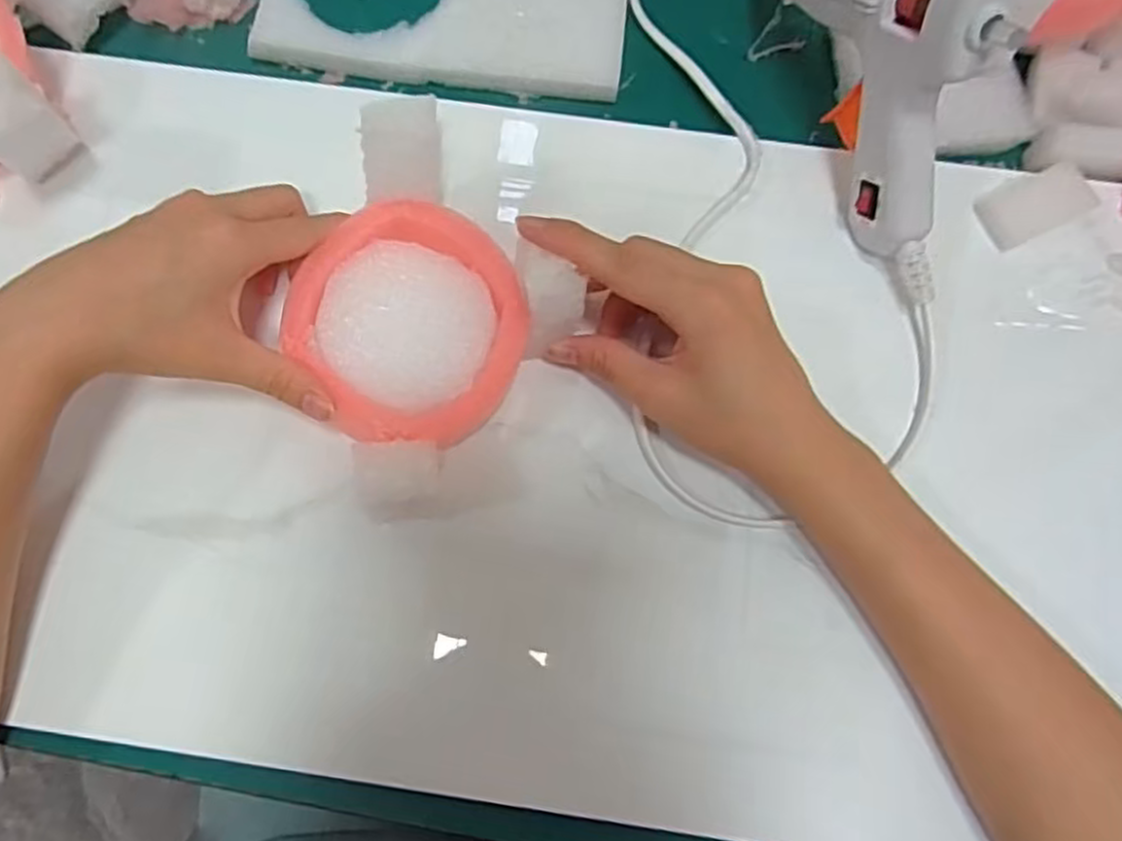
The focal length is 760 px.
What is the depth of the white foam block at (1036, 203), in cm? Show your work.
Opposite edges: (982, 227), (1087, 180)
Physical span ≈ 5.1 cm
Apparent span = √((1087 − 982)² + (227 − 180)²) = 115 px
Distance = focal length × physical span / apparent span = 760 × 5.1 / 115 = 33.7 cm
